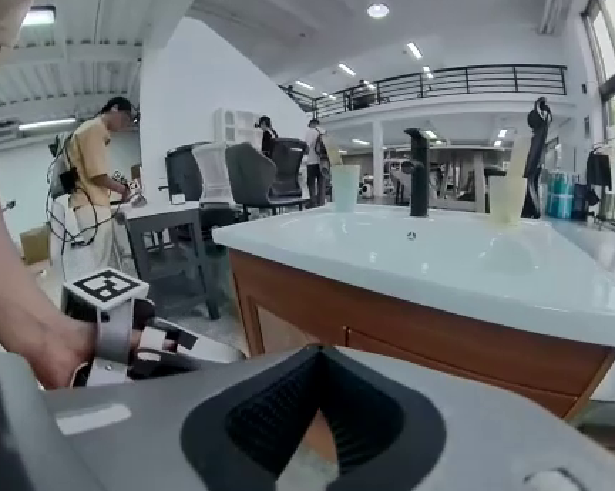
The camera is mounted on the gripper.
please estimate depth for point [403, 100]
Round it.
473 cm
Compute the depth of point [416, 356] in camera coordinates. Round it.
20 cm
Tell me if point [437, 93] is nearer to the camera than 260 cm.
no
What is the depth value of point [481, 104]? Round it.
355 cm
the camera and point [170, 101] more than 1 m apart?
yes
